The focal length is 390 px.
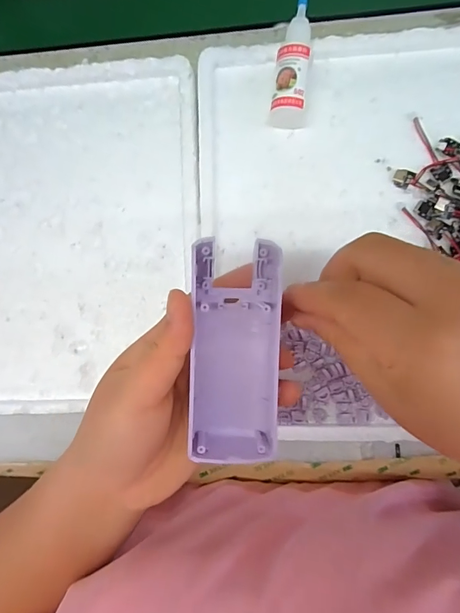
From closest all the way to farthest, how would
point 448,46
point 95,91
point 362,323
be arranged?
point 362,323, point 448,46, point 95,91

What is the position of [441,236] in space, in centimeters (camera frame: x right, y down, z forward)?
(14.0, -4.6, 26.0)

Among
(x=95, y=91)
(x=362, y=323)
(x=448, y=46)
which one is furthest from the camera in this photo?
(x=95, y=91)

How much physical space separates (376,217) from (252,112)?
0.378 ft

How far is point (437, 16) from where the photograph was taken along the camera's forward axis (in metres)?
0.290

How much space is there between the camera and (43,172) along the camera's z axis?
0.296m

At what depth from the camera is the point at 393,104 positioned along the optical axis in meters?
0.271

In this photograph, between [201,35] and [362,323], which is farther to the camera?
[201,35]

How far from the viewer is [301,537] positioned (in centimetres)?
20.3

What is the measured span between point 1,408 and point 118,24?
330 millimetres

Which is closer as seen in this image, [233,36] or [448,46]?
[448,46]

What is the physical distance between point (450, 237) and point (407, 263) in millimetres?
128

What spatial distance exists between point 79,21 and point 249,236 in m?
0.255

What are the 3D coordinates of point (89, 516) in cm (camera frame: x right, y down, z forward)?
(-7.4, 11.1, 20.5)

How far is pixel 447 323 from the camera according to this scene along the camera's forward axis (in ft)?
0.444

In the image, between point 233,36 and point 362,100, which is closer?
point 362,100

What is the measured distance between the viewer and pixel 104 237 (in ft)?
0.958

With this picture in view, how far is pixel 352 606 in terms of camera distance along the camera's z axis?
0.161 meters

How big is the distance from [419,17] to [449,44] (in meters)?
0.048

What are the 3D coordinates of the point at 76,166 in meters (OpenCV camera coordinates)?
(-0.114, -0.104, 0.294)

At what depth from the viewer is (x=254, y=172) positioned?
0.922 ft

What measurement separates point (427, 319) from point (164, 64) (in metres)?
0.256

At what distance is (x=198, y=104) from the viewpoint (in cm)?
27.7
